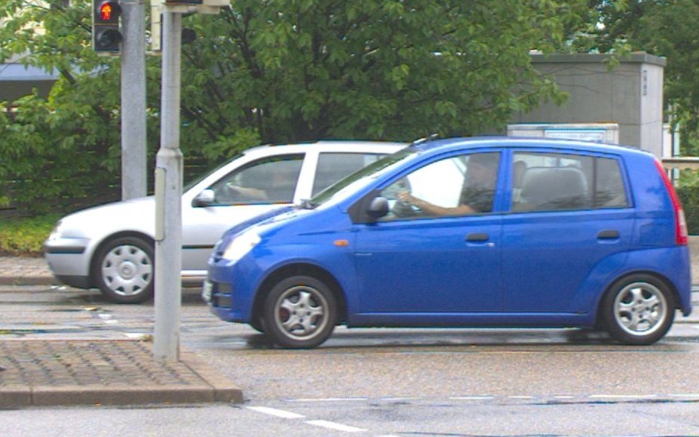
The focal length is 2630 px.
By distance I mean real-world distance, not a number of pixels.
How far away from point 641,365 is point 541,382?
4.59ft

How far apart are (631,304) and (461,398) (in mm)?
3136

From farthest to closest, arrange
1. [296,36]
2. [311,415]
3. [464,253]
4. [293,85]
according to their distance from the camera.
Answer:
[293,85] > [296,36] > [464,253] > [311,415]

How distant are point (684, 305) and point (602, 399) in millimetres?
3272

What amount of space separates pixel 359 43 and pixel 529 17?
1918mm

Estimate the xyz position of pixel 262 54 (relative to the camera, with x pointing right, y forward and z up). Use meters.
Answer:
(-0.97, 29.13, 1.80)

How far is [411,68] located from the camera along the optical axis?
91.7 feet

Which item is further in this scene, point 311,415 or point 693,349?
point 693,349

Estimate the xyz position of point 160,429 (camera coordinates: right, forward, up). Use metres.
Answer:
(-0.99, 13.73, -1.10)

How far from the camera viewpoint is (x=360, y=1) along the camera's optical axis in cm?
2783

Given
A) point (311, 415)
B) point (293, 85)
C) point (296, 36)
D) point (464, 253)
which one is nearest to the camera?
point (311, 415)

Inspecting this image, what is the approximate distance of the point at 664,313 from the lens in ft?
60.3

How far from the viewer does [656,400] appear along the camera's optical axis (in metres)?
15.3

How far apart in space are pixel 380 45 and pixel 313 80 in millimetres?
816

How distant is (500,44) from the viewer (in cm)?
2775

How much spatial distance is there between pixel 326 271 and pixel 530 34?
10586 millimetres

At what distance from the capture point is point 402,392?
610 inches

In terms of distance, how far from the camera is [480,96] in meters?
28.6

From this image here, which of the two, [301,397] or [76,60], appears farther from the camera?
[76,60]

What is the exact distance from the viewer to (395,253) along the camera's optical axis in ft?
59.0

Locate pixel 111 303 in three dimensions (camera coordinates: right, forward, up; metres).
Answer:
(-2.13, 23.49, -0.76)

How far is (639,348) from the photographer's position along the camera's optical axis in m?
18.4

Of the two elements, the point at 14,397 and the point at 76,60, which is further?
the point at 76,60
